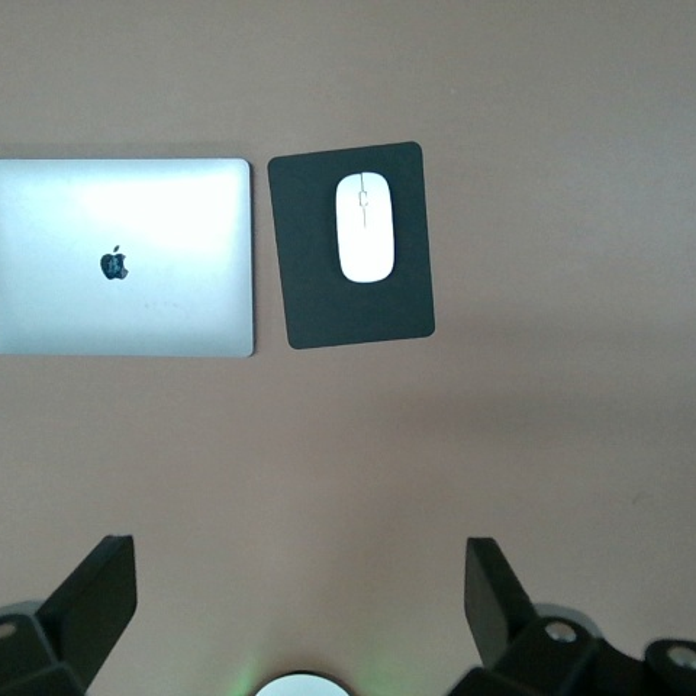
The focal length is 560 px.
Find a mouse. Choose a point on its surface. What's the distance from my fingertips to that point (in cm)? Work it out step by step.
Where the fingertips would meet: at (299, 566), depth ≈ 16.4 cm
Mouse: at (364, 196), depth ≈ 58.5 cm
Ahead = object depth − fingertip depth = 58.5 − 16.4 = 42.1 cm
Right of the fingertips ≈ 4.1 cm
Down from the fingertips ≈ -22.6 cm
Straight-line distance = √(ahead² + right² + down²) = √(42.1² + 4.1² + (-22.6)²) = 48.0 cm
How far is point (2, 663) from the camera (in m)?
0.095
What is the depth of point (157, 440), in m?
0.659
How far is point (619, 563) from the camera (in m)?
0.677
